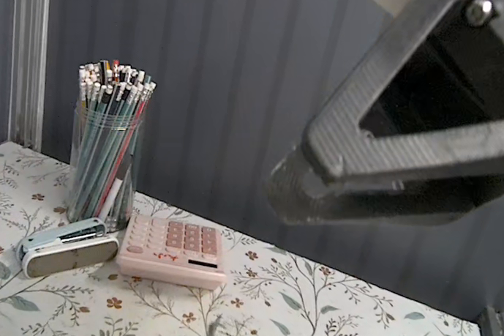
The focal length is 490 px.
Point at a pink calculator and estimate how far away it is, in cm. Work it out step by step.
Pixel: (171, 252)
Edge pixels: (122, 241), (222, 261)
Apparent size = √((222 - 122)² + (261 - 241)²) = 102 px
Physical size ≈ 11.7 cm
Distance = focal length · physical size / apparent size = 490 · 11.7 / 102 = 56.2 cm
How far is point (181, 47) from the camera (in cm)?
69.9
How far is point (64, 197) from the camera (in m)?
0.677
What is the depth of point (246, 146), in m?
0.701
